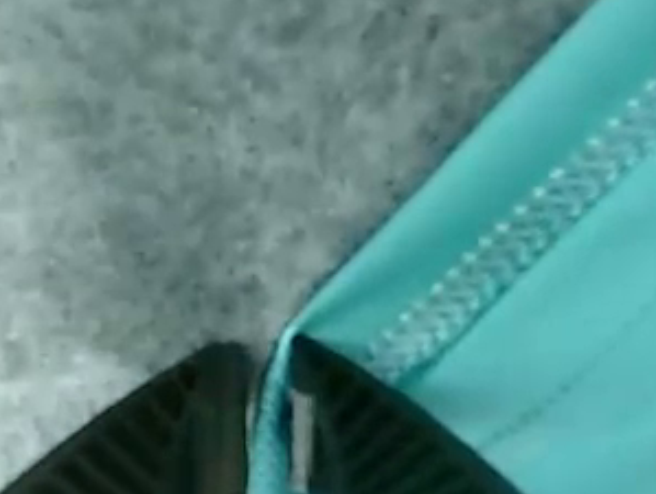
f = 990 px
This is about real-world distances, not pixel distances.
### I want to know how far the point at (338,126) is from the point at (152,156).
1.8 centimeters

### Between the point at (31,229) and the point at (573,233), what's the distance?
5.7 centimeters

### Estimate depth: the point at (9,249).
9.9 centimeters

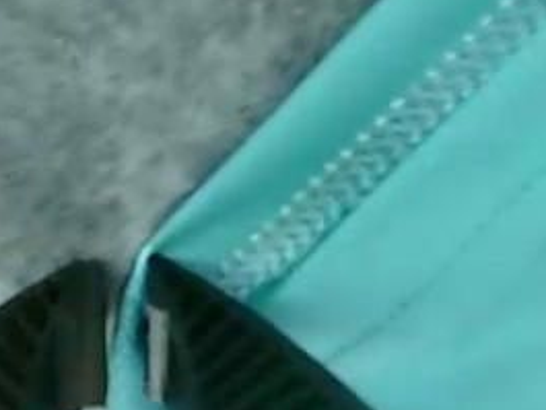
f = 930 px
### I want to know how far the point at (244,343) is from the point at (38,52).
4.1 centimeters

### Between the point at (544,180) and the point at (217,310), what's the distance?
4.2 centimeters

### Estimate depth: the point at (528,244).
12.2 centimeters

